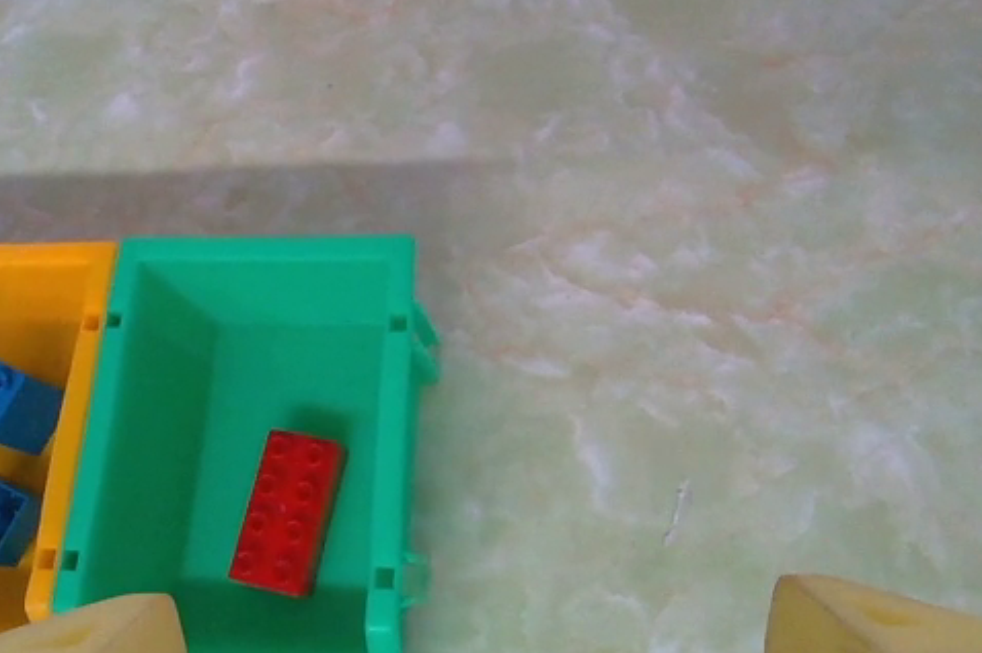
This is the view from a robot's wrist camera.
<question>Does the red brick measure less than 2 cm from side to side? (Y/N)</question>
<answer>N</answer>
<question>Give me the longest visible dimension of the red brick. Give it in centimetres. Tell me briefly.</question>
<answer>The estimate for the length of the red brick is 6.3 cm.</answer>
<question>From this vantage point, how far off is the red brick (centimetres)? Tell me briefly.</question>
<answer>The distance from the camera to the red brick is 33.1 cm.</answer>
